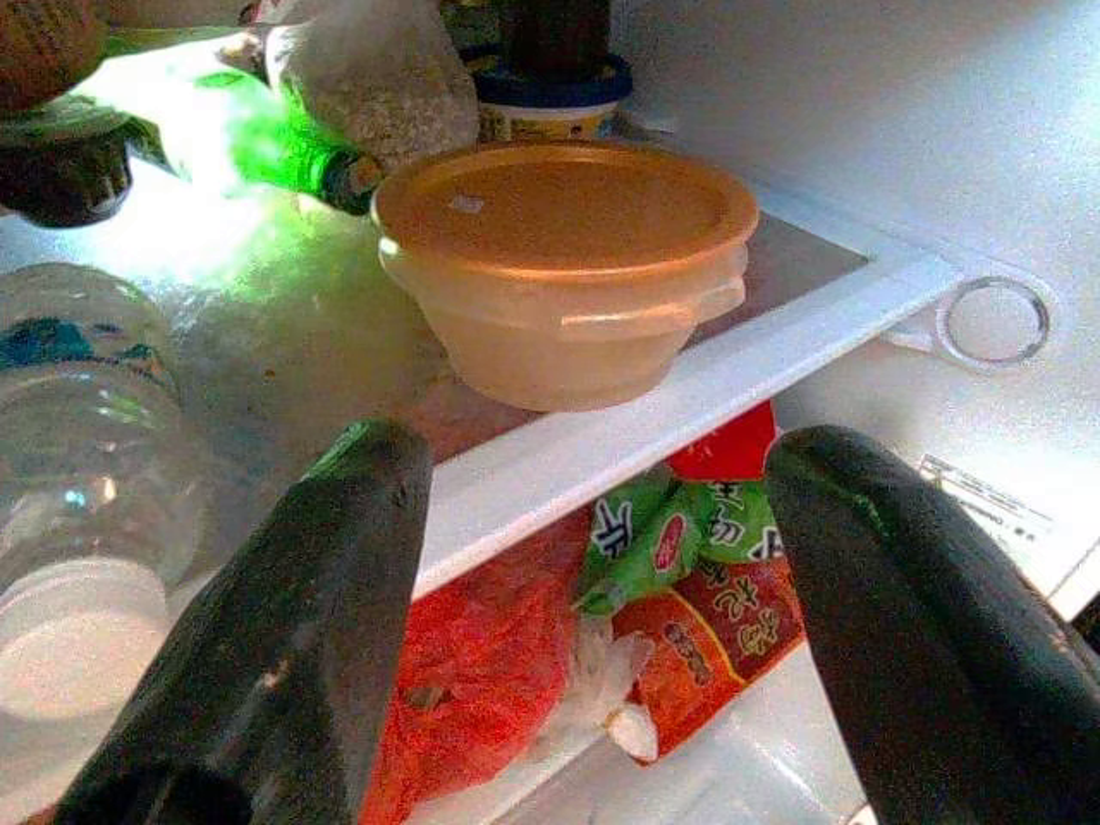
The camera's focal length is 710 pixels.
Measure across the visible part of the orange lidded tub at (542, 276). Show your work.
True size ≈ 11.5 cm
Edges: (389, 276), (745, 276)
Size in the image = 745 - 389 = 356 px
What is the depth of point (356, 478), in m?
0.079
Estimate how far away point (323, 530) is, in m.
0.070
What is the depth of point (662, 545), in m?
0.370
